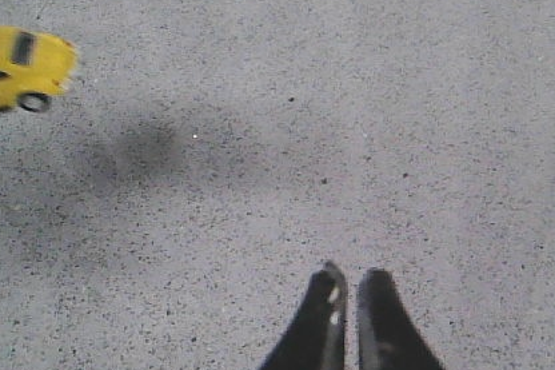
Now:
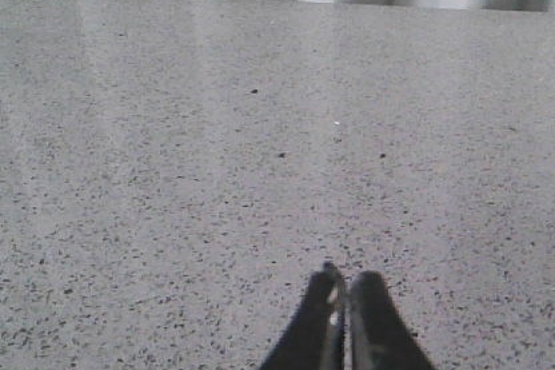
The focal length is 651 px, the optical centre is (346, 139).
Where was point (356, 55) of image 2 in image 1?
[375, 35]
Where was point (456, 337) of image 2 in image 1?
[466, 359]
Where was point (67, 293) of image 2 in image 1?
[193, 338]
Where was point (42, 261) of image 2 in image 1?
[168, 310]
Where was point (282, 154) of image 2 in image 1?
[324, 177]
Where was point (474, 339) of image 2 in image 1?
[478, 361]
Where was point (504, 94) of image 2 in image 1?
[507, 80]
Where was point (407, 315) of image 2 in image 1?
[432, 342]
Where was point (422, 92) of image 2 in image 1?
[435, 85]
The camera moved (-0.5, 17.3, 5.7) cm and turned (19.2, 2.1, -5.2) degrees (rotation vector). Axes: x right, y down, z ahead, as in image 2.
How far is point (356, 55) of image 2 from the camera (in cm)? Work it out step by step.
Same point in image 1: (375, 35)
Lens distortion: small
Corrected for the turn = (375, 35) rotated by (-19.2, -2.1, 5.2) degrees = (350, 257)
Shift in y = 257 - 55 = 202 px
Pixels from centre = 257 - 139 = 118 px
Depth = (focal length · move down - pixels from centre · move ahead) / shift = (651 · 17.3 - 118 · 5.7) / 202 = (11262.3 - 672.6) / 202 = 10589.7 / 202 = 52.4 cm
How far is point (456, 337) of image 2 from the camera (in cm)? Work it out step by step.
Same point in image 1: (466, 359)
Lens distortion: small
Corrected for the turn = (466, 359) rotated by (-19.2, -2.1, 5.2) degrees = (427, 654)
Shift in y = 654 - 337 = 317 px
Pixels from centre = 654 - 139 = 515 px
Depth = (focal length · move down - pixels from centre · move ahead) / shift = (651 · 17.3 - 515 · 5.7) / 317 = (11262.3 - 2935.5) / 317 = 8326.8 / 317 = 26.3 cm
